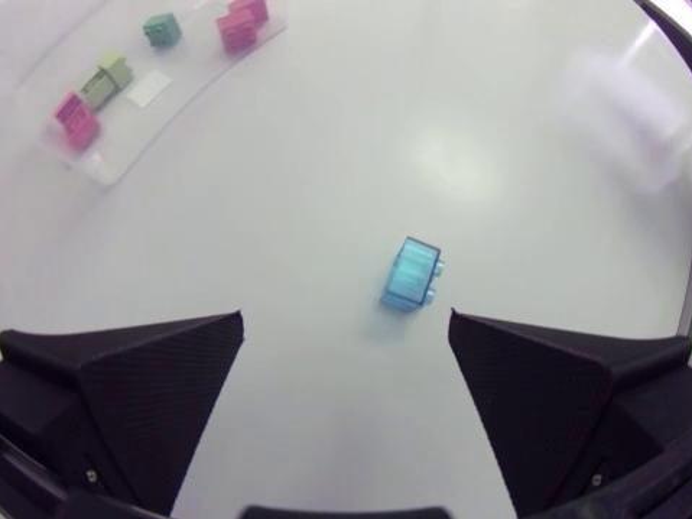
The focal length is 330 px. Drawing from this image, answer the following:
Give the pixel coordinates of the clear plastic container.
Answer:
(113, 129)

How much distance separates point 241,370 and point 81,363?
149 millimetres

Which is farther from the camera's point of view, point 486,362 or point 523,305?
point 523,305

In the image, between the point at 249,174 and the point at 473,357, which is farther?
the point at 249,174

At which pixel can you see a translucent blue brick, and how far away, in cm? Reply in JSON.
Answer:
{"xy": [411, 272], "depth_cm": 16.7}

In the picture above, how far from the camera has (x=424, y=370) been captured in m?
0.178

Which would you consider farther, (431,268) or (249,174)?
(249,174)

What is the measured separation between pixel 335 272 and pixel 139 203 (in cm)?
15.6

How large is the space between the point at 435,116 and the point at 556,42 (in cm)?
22.7

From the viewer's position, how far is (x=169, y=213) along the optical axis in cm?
20.4

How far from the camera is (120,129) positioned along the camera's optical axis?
0.225 meters

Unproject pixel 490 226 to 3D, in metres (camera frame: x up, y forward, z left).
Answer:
(0.021, 0.200, -0.095)

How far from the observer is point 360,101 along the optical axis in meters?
0.226

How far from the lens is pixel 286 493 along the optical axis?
15.9cm

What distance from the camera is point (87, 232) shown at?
20.2 cm

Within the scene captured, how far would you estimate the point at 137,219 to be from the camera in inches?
8.00

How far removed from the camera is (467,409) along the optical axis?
17.1 centimetres

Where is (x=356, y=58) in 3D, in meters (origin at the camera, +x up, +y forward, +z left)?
(0.169, 0.239, -0.009)

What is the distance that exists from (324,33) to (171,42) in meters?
0.164
